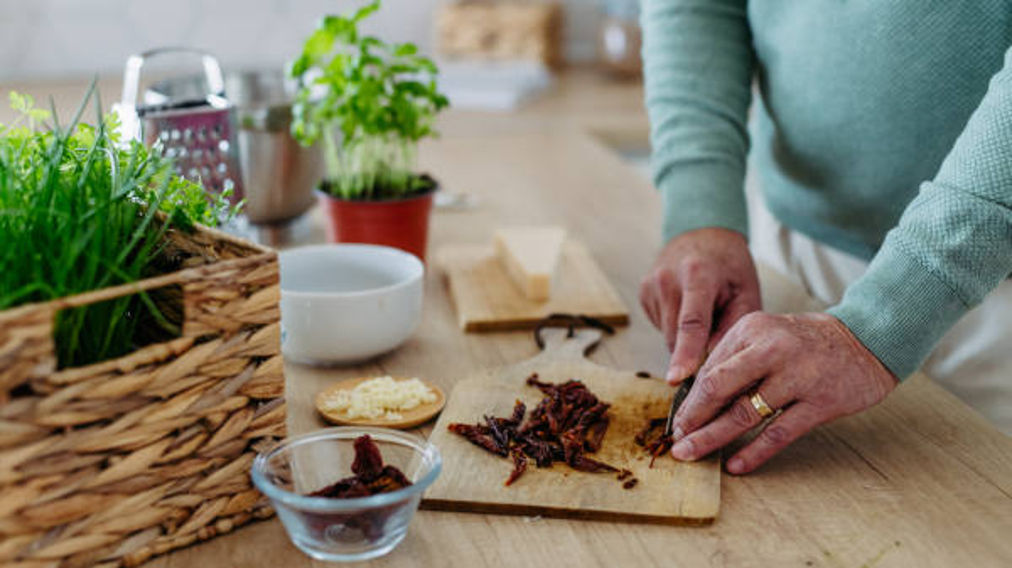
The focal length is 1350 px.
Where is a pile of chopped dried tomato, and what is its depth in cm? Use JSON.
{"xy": [547, 430], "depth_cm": 112.1}
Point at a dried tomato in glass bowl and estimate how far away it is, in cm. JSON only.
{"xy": [346, 489], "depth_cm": 98.9}
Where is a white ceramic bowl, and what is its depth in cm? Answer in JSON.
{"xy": [348, 300], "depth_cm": 122.4}
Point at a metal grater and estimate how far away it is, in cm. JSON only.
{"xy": [188, 125], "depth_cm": 135.7}
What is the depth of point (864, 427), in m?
1.167
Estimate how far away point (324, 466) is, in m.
1.021
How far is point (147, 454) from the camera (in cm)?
94.1
